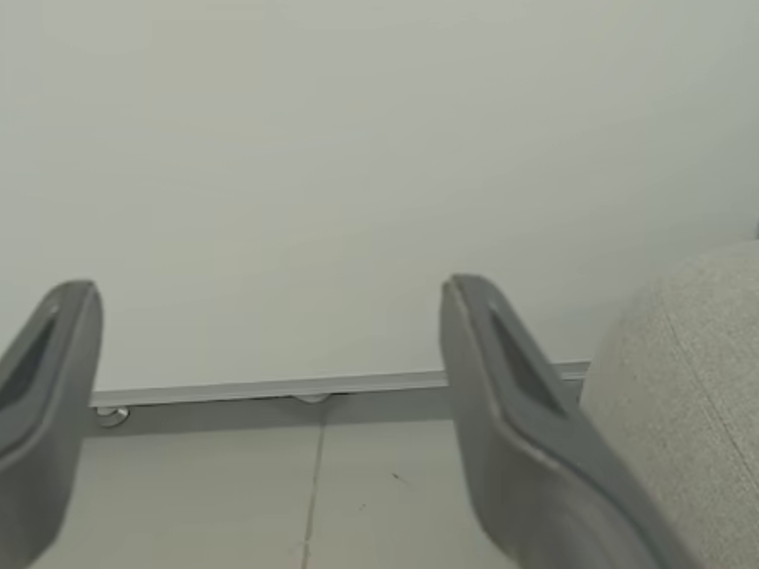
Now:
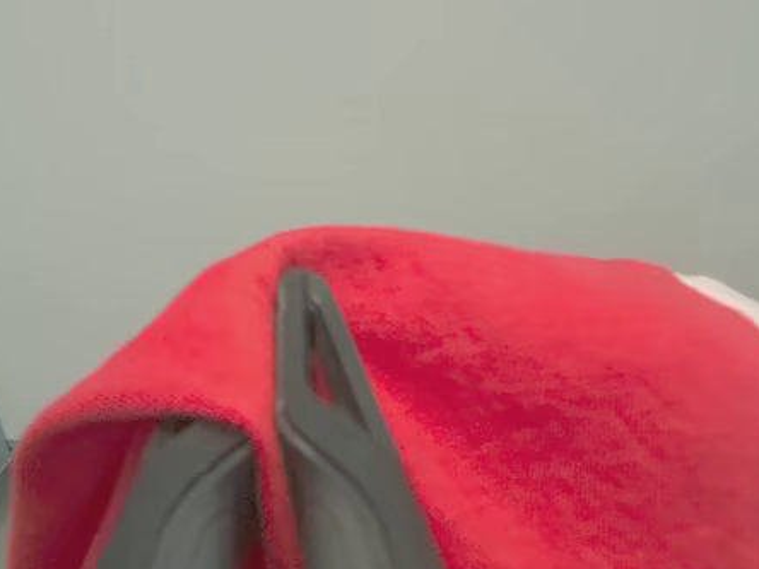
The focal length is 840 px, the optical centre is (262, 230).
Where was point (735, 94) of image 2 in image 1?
[548, 34]
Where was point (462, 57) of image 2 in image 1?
[315, 9]
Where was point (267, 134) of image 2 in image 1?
[144, 87]
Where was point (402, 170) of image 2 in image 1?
[269, 115]
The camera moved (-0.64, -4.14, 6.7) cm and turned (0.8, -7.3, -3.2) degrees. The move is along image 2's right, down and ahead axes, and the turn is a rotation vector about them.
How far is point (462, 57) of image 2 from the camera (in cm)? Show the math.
Same point in image 1: (315, 9)
Lens distortion: small
With the camera's turn undone = (315, 9) rotated by (-0.8, 7.3, 3.2) degrees = (436, 24)
Parallax in y = 24 - 57 = -33 px
Pixels from centre = 24 - 230 = -206 px
Depth = (focal length · move down - pixels from centre · move ahead) / parallax = (840 · (-4.14) - (-206) · 6.7) / (-33) = (-3477.6 - (-1380.2)) / (-33) = -2097.4 / (-33) = 63.6 cm
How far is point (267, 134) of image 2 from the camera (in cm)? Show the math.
Same point in image 1: (144, 87)
Lens distortion: small
With the camera's turn undone = (144, 87) rotated by (-0.8, 7.3, 3.2) degrees = (260, 97)
Parallax in y = 97 - 134 = -37 px
Pixels from centre = 97 - 230 = -133 px
Depth = (focal length · move down - pixels from centre · move ahead) / parallax = (840 · (-4.14) - (-133) · 6.7) / (-37) = (-3477.6 - (-891.1)) / (-37) = -2586.5 / (-37) = 69.9 cm
